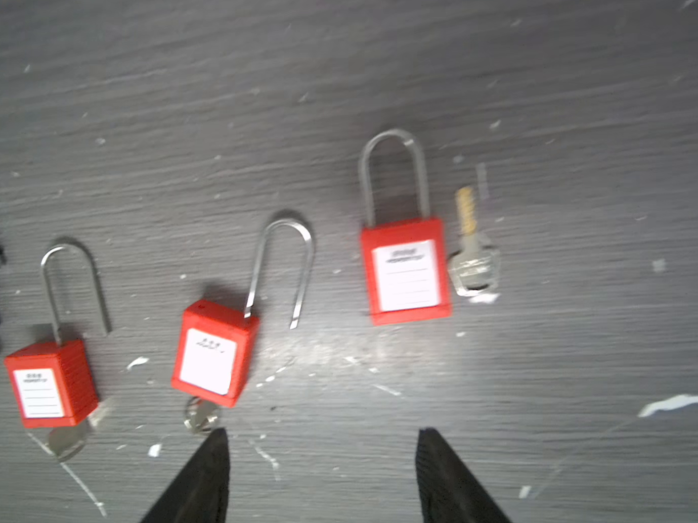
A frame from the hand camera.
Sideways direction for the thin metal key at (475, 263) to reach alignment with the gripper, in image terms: left.
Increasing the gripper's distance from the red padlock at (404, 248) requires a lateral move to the left.
